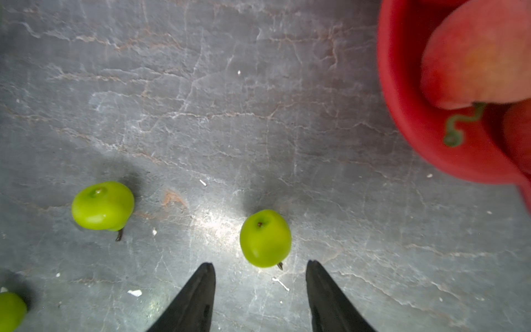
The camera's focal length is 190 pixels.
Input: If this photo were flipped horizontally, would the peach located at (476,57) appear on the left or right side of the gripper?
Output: left
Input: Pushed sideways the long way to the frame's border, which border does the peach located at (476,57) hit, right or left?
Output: left
